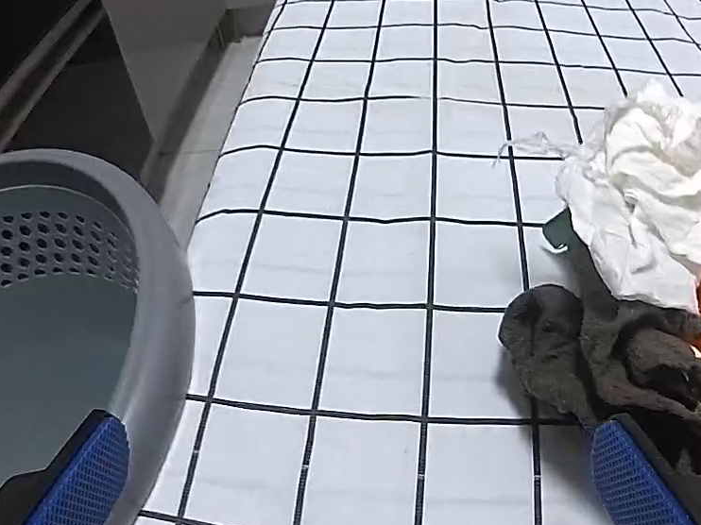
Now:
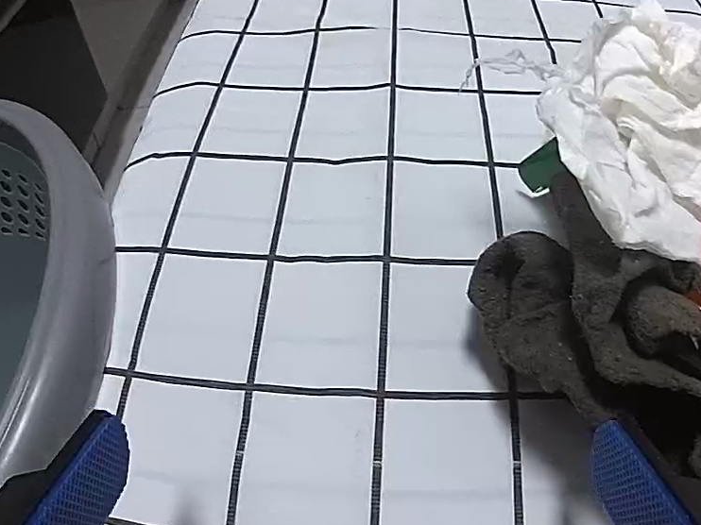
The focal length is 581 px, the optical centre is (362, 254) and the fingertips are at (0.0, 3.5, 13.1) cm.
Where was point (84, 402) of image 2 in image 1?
[169, 421]
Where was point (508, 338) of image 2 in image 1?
[531, 372]
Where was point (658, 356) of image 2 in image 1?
[650, 385]
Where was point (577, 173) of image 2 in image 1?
[585, 238]
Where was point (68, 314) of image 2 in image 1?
[157, 345]
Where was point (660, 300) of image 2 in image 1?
[653, 340]
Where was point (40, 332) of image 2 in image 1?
[133, 361]
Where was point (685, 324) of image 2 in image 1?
[671, 359]
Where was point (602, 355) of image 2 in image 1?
[602, 383]
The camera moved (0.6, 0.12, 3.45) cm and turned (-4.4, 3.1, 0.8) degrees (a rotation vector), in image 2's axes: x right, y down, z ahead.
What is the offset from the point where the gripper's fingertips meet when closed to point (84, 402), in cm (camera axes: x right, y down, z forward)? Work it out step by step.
Same point in image 1: (169, 421)
Lens distortion: too large to triangulate
Estimated depth ≈ 15.8 cm
Right of the camera ≈ -8.4 cm
Down from the camera ≈ 4.5 cm
From the fingertips = (right, down, depth) − fingertips = (-8.4, 4.5, 15.8) − (0.0, 3.5, 13.1) = (-8.4, 1.0, 2.7) cm
If I closed now, would that point be between the fingertips? no
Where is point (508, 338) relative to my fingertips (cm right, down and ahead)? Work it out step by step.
Same point in image 1: (531, 372)
Lens distortion: too large to triangulate
Estimated depth ≈ 14.0 cm
Right of the camera = (x − centre x) × depth / focal length = (508 − 362) × 14.0 / 581 = 3.5 cm
Down from the camera = (y − centre y) × depth / focal length = (338 − 254) × 14.0 / 581 = 2.0 cm
From the fingertips = (right, down, depth) − fingertips = (3.5, 2.0, 14.0) − (0.0, 3.5, 13.1) = (3.5, -1.5, 0.9) cm
If I closed now, would that point be between the fingertips? maybe
